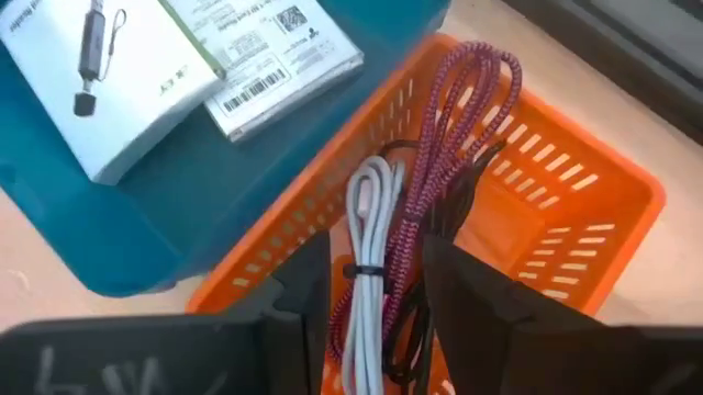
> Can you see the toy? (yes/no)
no
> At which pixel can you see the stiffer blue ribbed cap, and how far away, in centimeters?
stiffer blue ribbed cap not found
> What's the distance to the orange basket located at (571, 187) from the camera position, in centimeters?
16.0
